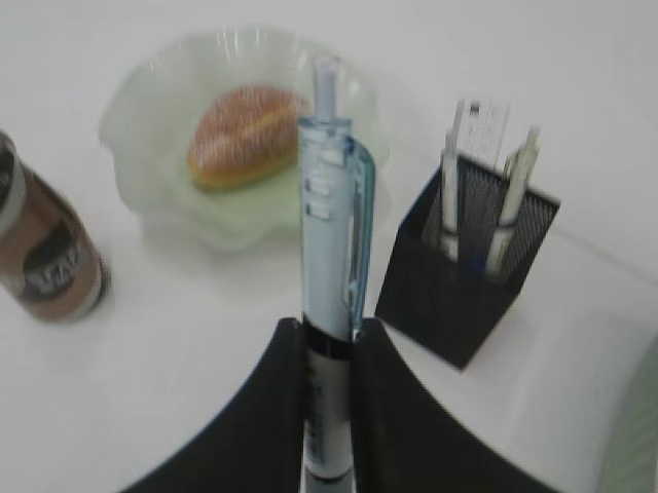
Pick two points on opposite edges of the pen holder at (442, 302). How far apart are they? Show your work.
Physical span: about 12.7 cm
Edges: (420, 343), (499, 174)
Span in pixels = sqrt((499 - 420)^2 + (343 - 174)^2) = 187 px
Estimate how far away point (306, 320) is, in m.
0.109
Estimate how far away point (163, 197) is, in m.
0.387
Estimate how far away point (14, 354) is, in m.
0.340
